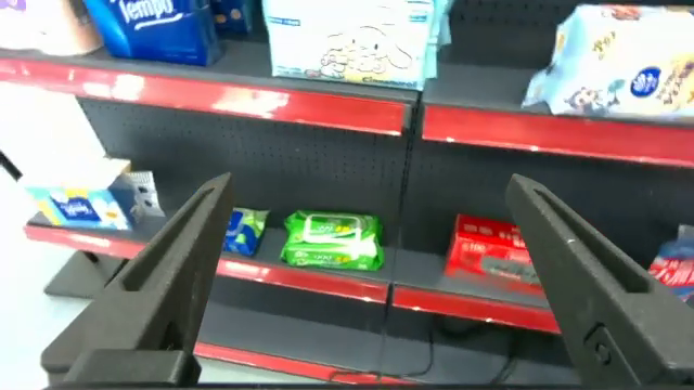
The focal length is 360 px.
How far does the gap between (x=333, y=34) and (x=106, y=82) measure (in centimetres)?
32.5

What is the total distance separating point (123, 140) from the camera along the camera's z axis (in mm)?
828

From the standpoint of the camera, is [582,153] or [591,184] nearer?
[582,153]

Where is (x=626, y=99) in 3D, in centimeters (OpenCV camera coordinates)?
(31.1, -11.6, 39.8)

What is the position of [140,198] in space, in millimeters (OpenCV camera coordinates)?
(-442, -9, 777)

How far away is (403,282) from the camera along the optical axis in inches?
28.33

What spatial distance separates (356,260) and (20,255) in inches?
48.91

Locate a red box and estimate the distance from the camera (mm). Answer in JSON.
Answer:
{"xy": [493, 251], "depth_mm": 664}

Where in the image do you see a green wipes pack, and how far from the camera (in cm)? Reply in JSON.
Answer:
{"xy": [330, 241], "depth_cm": 70.6}

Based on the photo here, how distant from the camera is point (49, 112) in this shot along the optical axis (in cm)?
98.1

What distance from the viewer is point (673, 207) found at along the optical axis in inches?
26.65

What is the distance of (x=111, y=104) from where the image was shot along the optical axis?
77.9 centimetres

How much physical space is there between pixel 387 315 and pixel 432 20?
79.5 centimetres

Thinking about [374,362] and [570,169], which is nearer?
[570,169]

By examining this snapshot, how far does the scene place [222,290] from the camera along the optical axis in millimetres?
1059

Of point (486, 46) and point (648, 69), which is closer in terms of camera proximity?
point (648, 69)

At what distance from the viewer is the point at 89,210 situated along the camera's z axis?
745 mm

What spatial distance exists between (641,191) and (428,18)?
22.07 inches

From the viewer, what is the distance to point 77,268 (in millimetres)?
1153
